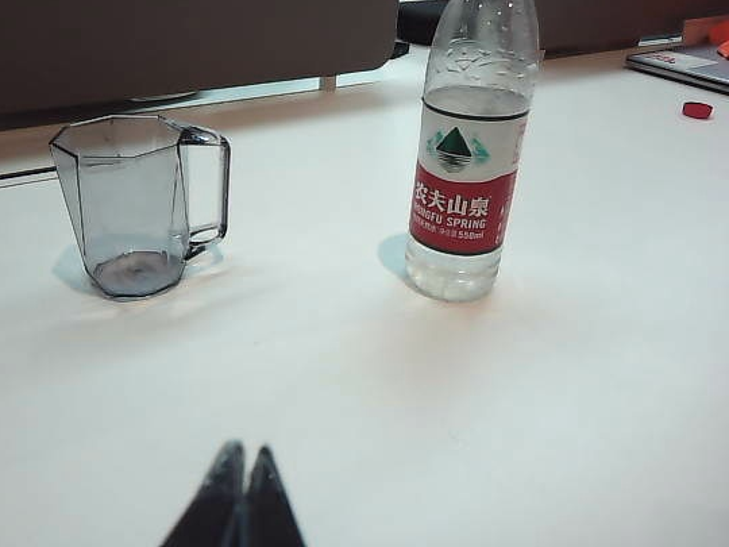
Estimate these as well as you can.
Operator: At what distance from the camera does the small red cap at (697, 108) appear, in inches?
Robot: 30.7 inches.
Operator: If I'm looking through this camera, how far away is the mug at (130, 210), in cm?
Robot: 37.5 centimetres.
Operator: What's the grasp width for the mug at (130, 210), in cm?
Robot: 10.6 centimetres.
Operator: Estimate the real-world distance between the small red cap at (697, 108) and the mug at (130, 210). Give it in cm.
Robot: 73.9 centimetres.
